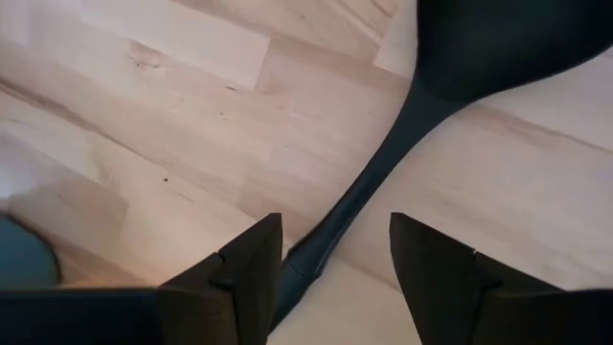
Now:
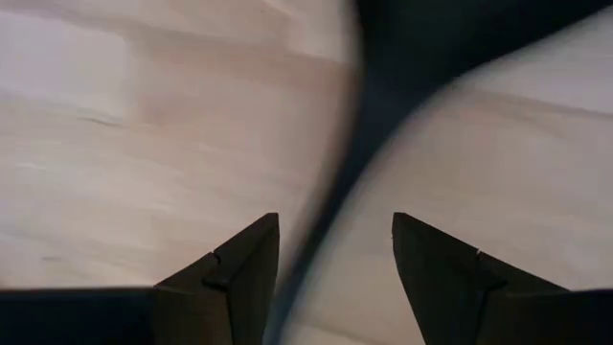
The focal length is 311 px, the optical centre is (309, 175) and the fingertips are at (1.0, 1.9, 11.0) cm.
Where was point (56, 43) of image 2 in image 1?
[217, 32]
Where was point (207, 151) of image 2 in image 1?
[299, 118]
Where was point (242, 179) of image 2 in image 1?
[318, 141]
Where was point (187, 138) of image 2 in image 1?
[289, 108]
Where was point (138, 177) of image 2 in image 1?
[247, 130]
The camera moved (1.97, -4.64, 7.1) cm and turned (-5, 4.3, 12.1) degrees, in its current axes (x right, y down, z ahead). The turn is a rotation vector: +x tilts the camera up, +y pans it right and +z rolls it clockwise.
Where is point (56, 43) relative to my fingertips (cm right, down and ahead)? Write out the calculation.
Match in image 1: (217, 32)
Lens distortion: small
Corrected for the turn = (217, 32) rotated by (5, -4.3, -12.1) degrees = (153, 20)
Shift in x = 153 - 56 = 97 px
Pixels from centre = 153 - 309 = -156 px
Depth = (focal length * move right - pixels from centre * move ahead) / shift = (311 * 1.97 - (-156) * 7.1) / 97 = (612.67 - (-1107.6)) / 97 = 1720.27 / 97 = 17.7 cm
Right of the camera ≈ -14.6 cm
Down from the camera ≈ -7.6 cm
From the fingertips = (right, down, depth) - fingertips = (-14.6, -7.6, 17.7) - (1.0, 1.9, 11.0) = (-15.6, -9.5, 6.7) cm
Between the fingers? no
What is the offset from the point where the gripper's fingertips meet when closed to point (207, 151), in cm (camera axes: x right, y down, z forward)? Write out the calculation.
Match in image 1: (299, 118)
Lens distortion: small
Corrected for the turn = (299, 118) rotated by (5, -4.3, -12.1) degrees = (260, 95)
Shift in y = 95 - 151 = -56 px
Pixels from centre = 95 - 175 = -80 px
Depth = (focal length * move down - pixels from centre * move ahead) / shift = (311 * (-4.64) - (-80) * 7.1) / (-56) = (-1443.04 - (-568)) / (-56) = -875.04 / (-56) = 15.6 cm
Right of the camera = (x - centre x) * depth / focal length = (207 - 309) * 15.6 / 311 = -5.1 cm
Down from the camera = (y - centre y) * depth / focal length = (151 - 175) * 15.6 / 311 = -1.2 cm
From the fingertips = (right, down, depth) - fingertips = (-5.1, -1.2, 15.6) - (1.0, 1.9, 11.0) = (-6.1, -3.1, 4.6) cm
Between the fingers? no
